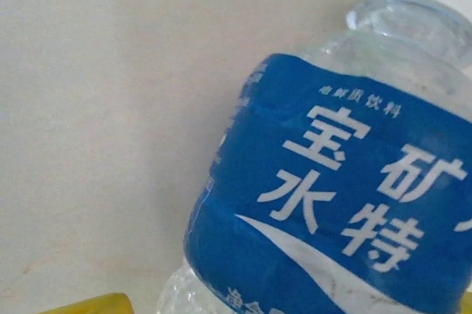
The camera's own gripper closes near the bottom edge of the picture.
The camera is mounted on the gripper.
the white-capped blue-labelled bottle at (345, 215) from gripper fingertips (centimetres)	5
